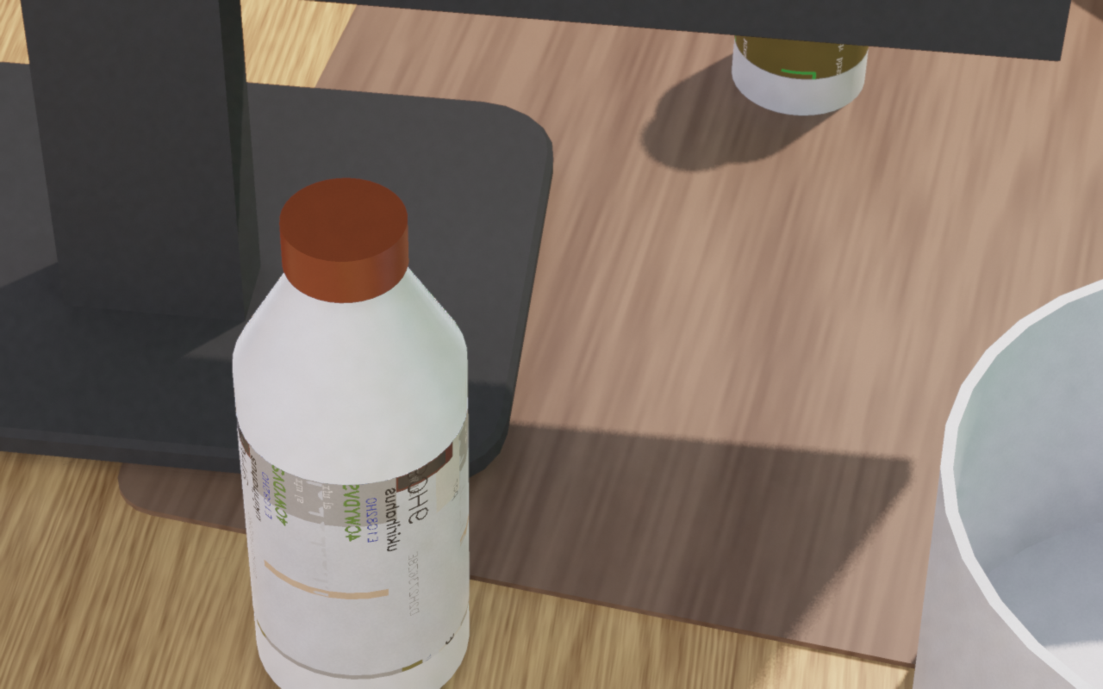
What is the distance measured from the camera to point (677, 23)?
755mm

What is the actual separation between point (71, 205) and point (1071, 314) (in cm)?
28.8

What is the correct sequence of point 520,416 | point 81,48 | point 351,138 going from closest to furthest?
point 81,48 < point 520,416 < point 351,138

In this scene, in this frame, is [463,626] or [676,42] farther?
[676,42]

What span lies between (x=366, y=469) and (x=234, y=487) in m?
0.131

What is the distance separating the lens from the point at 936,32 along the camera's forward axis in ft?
2.453

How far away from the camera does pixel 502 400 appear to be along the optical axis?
2.602 feet

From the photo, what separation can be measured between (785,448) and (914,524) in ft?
0.149

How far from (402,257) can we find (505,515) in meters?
0.151

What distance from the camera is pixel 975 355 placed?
824 millimetres

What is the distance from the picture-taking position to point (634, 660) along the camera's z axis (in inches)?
29.07

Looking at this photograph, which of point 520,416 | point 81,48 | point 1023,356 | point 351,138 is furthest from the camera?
point 351,138

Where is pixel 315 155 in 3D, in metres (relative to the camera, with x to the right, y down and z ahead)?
(-0.075, -0.060, 0.872)

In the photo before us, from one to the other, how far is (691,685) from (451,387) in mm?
124

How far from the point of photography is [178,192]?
0.783 m

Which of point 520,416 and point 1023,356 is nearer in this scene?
point 1023,356

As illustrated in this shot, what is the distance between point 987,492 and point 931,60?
24.6cm

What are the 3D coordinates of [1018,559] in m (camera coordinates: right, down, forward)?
(0.129, 0.060, 0.759)

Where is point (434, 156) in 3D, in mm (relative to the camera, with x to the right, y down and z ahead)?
(-37, -60, 873)

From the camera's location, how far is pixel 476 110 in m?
0.890

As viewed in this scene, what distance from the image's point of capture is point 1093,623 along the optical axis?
743 mm

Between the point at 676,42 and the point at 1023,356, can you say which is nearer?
the point at 1023,356

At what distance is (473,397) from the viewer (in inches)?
31.24
